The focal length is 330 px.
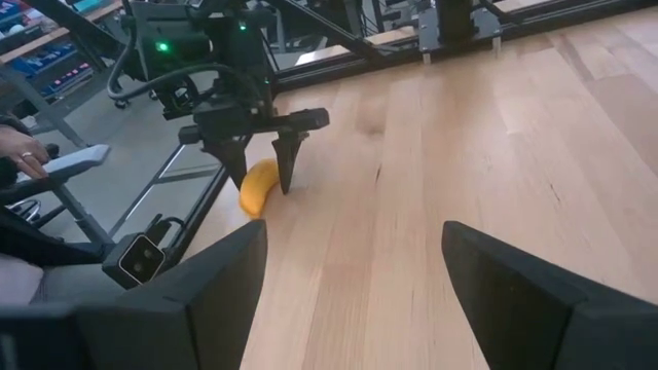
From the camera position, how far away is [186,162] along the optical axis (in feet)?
8.529

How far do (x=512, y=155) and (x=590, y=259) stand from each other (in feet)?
0.431

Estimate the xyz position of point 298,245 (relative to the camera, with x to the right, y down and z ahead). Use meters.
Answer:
(-0.031, 0.065, 0.354)

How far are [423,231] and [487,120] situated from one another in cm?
18.0

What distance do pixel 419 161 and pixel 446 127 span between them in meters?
0.067

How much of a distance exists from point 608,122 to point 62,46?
4.531 meters

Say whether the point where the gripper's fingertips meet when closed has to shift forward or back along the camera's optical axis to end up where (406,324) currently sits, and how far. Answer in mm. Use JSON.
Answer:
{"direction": "forward", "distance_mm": 149}

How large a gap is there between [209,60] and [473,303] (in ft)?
1.159

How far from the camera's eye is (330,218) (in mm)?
366

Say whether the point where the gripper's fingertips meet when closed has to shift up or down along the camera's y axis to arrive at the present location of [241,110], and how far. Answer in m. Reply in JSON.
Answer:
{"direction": "up", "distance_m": 0.096}

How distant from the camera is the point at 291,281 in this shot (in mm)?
324

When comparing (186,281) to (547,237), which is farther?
(547,237)

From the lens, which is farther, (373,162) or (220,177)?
(220,177)

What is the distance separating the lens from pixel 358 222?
348mm

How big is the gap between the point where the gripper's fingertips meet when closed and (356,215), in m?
0.249

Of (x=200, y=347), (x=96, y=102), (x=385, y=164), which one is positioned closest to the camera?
(x=200, y=347)

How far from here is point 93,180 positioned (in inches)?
114.55

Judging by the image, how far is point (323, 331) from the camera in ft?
0.904

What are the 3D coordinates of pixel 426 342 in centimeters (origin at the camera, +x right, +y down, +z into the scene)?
(7.2, 11.7, 24.3)

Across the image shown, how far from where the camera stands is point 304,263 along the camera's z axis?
0.334 meters

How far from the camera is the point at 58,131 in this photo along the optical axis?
319.9 cm

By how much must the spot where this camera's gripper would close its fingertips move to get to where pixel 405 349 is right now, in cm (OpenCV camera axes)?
(4.7, 10.4, 13.5)

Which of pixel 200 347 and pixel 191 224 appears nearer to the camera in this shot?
pixel 200 347

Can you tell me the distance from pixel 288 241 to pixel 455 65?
386mm

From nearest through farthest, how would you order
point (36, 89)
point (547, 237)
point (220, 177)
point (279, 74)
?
point (547, 237) < point (220, 177) < point (279, 74) < point (36, 89)

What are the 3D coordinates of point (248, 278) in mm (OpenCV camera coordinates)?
(-20, 24, 84)

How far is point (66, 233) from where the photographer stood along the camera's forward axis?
2.115m
